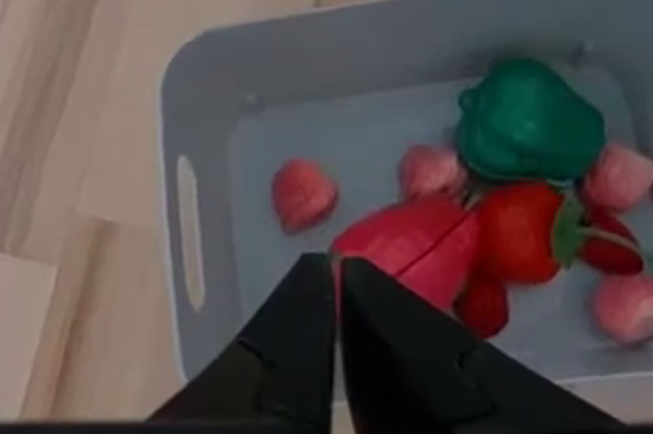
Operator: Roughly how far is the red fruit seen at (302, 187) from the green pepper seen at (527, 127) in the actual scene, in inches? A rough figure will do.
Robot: Approx. 4 in.
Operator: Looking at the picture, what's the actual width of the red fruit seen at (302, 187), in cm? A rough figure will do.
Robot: Approx. 3 cm.
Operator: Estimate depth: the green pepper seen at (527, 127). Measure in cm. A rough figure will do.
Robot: Approx. 26 cm.
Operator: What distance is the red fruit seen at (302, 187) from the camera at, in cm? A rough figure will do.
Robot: Approx. 29 cm.
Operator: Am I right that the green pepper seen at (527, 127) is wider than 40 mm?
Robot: Yes.
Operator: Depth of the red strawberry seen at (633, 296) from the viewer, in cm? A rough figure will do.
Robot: Approx. 25 cm.
